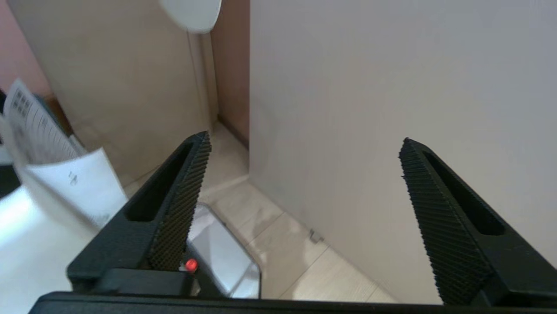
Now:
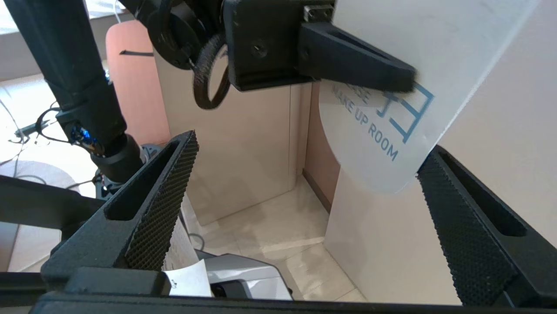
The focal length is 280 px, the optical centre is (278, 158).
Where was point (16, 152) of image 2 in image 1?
out of view
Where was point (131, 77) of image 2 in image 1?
out of view
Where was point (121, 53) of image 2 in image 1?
out of view
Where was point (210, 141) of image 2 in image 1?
[105, 90]
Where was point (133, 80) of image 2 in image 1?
out of view
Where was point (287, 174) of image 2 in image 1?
[202, 121]
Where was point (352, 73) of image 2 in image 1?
moved
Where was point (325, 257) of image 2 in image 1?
[252, 192]
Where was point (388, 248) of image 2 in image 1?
[303, 161]
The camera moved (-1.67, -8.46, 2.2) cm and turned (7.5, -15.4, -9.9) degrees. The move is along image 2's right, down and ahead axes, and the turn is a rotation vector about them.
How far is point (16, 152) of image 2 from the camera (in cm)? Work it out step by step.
In image 1: out of view, so can't triangulate
Depth by eye ≈ 135.6 cm
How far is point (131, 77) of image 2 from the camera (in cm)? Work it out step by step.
In image 1: out of view, so can't triangulate
Depth by eye ≈ 100.9 cm
